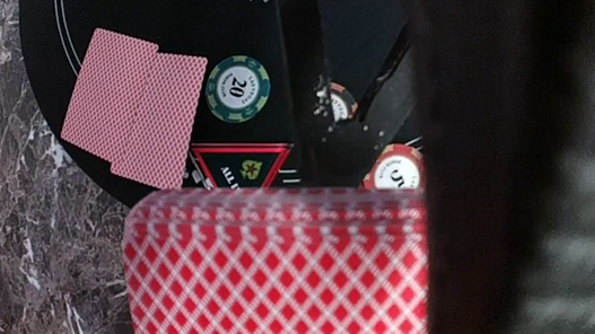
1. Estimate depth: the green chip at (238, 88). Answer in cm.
23.4
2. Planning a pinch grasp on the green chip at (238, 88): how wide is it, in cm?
4.2
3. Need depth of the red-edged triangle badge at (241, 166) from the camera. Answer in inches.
9.3
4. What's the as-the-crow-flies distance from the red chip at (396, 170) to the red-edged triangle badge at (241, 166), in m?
0.094
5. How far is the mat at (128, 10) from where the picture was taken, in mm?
254
